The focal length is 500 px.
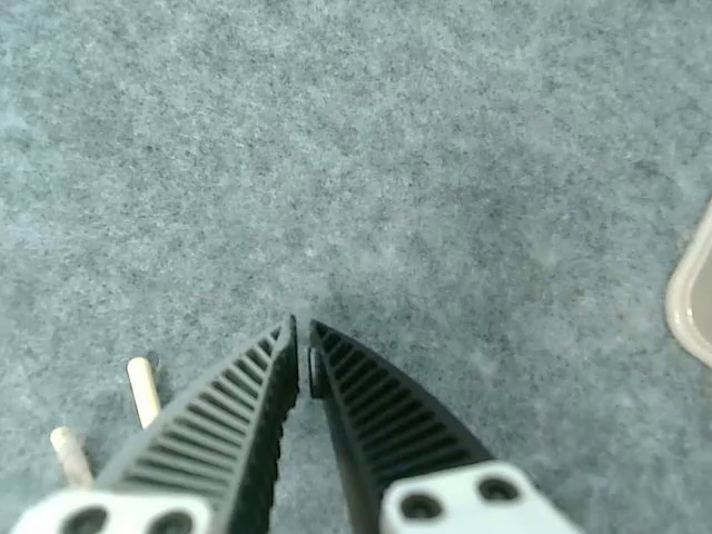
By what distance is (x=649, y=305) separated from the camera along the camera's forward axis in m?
0.176

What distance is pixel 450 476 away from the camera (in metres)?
0.077

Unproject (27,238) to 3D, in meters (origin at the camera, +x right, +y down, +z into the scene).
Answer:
(-0.102, -0.009, 0.163)

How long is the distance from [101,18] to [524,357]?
18.2 centimetres

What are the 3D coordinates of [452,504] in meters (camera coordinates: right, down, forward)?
(0.015, 0.034, 0.072)

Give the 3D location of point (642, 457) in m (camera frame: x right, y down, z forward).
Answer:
(0.100, 0.065, 0.171)

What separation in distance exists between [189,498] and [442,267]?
0.118 metres

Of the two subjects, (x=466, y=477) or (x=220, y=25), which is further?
(x=220, y=25)

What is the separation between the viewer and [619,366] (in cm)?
17.3

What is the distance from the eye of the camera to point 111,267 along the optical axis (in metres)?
0.164

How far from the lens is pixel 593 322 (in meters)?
0.174

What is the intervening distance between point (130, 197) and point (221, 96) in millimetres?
45

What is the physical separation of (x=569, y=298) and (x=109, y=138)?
0.164m

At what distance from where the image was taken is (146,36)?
0.558ft

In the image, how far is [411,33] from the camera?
0.585ft

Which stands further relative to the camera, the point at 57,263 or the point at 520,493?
the point at 57,263

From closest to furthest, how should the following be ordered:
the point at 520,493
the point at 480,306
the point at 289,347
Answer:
the point at 520,493, the point at 289,347, the point at 480,306

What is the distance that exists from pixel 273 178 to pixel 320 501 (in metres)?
0.106

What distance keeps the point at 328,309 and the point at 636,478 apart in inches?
4.68

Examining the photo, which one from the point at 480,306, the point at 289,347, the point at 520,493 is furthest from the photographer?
the point at 480,306

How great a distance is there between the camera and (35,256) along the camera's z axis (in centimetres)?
16.2

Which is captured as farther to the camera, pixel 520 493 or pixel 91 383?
pixel 91 383

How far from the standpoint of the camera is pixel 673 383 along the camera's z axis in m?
0.174
